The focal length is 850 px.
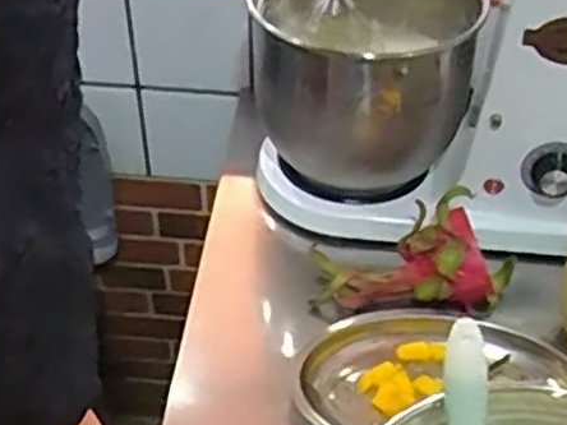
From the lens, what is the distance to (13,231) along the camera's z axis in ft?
0.902

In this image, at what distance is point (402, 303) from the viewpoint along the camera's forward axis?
0.784m

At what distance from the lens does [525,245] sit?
2.781 feet

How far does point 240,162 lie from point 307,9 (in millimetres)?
300

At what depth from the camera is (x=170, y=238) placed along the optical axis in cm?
129.6

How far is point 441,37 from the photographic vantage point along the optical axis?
0.872 metres

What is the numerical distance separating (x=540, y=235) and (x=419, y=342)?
0.605 feet

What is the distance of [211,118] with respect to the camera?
114.1 cm

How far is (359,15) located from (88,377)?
59.4cm

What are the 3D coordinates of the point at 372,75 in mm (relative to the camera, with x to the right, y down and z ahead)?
(88, -132, 839)

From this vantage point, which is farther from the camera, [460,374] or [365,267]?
[365,267]

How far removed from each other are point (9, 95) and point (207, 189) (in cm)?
95.8

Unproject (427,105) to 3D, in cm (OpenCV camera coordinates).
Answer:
(14.2, -10.4, 83.6)

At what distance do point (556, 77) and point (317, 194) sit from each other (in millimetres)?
273

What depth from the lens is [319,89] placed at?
0.814 m

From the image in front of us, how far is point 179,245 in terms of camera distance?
130.5 centimetres

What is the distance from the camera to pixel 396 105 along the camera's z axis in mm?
851

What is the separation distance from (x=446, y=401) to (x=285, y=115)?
1.424 ft

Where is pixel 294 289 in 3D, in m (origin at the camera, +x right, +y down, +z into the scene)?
(0.013, 0.087, 0.947)
